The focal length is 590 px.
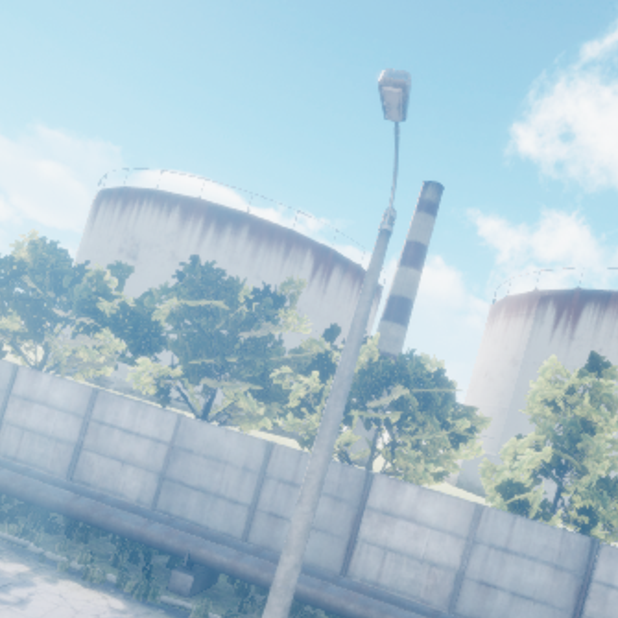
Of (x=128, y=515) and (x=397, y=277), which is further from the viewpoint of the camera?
(x=397, y=277)

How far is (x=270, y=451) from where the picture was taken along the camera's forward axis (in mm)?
15907

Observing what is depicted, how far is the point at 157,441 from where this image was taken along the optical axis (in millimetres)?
17003

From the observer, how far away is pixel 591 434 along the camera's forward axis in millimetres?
16519

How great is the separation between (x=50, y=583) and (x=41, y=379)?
8.21m

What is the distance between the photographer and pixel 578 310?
7809 cm

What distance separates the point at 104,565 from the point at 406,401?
9.78 metres

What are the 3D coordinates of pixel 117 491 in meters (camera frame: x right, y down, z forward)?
(-5.60, 5.44, 16.94)

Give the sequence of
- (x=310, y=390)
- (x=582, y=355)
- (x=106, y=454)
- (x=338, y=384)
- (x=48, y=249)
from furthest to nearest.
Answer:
(x=582, y=355) → (x=48, y=249) → (x=310, y=390) → (x=106, y=454) → (x=338, y=384)

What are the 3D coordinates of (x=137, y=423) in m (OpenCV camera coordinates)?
(-5.02, 3.48, 17.30)

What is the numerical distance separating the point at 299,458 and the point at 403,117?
30.1 ft

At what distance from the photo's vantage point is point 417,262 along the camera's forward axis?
78435mm

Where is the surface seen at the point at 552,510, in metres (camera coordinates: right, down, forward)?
(7.26, 6.02, 16.53)

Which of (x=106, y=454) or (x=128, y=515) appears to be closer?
(x=128, y=515)

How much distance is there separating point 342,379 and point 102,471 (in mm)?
9783

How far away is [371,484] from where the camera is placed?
1516cm

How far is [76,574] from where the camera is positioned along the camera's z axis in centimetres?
1241

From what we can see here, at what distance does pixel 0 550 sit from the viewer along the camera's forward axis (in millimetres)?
12699

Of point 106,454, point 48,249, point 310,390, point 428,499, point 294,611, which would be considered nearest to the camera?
point 294,611

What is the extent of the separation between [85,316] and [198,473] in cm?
1086

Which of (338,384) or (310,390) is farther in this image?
(310,390)

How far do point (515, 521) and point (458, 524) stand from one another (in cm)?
143

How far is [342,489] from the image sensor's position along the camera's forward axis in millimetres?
15221
